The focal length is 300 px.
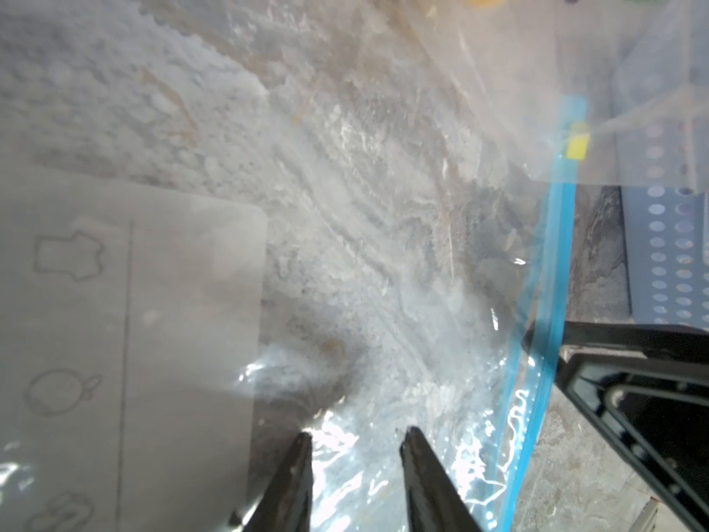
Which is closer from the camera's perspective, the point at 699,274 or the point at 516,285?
the point at 516,285

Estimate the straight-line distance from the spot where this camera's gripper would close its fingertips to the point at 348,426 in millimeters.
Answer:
12

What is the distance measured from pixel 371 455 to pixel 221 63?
12.8 centimetres

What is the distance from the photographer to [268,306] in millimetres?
86

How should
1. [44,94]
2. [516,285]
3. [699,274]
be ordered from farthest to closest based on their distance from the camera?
[699,274], [516,285], [44,94]

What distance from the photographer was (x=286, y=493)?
2.65 inches

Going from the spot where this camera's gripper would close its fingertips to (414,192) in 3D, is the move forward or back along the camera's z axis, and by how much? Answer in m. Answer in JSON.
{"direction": "forward", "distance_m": 0.020}

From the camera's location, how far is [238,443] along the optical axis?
0.085m

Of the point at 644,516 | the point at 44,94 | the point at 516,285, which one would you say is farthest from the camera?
the point at 644,516

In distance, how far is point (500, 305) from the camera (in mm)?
155

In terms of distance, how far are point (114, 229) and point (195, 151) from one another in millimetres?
24

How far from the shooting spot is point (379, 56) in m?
0.100

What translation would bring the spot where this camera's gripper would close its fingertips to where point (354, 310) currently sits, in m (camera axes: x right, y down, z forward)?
(-0.002, -0.038, 0.009)

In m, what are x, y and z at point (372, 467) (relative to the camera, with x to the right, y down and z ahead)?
(0.007, 0.073, 0.114)

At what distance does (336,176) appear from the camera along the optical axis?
95 mm

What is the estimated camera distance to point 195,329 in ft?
0.250

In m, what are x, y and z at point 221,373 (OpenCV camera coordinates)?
(-0.036, 0.027, 0.080)

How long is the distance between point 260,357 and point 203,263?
0.097 ft

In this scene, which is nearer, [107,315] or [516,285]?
[107,315]

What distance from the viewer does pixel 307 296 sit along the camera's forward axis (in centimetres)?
9.3

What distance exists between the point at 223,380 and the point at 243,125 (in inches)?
2.51

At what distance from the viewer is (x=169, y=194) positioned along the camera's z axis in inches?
2.81

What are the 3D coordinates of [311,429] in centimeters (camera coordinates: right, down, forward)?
(-1.4, 5.1, 9.8)

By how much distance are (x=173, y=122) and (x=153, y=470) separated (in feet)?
0.259

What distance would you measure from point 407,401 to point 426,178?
85 mm

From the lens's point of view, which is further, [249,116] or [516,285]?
[516,285]

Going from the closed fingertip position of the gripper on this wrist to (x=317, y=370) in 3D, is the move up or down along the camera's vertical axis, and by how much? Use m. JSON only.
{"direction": "up", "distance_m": 0.020}
